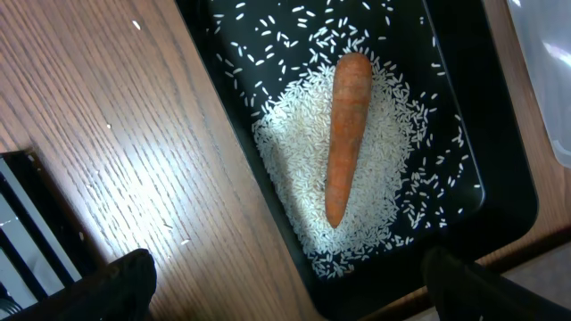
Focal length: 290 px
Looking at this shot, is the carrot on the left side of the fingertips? no
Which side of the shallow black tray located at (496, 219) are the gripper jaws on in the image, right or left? left
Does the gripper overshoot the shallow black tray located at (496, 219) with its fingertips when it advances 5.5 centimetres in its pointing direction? no
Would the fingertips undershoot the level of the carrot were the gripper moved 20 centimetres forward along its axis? no
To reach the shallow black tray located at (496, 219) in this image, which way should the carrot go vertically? down
